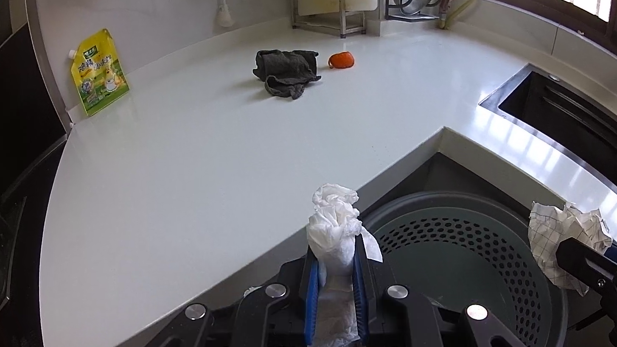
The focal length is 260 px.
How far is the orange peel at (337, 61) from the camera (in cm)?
42.0
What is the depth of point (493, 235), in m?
0.283
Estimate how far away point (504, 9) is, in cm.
52.8
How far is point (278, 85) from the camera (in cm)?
33.4
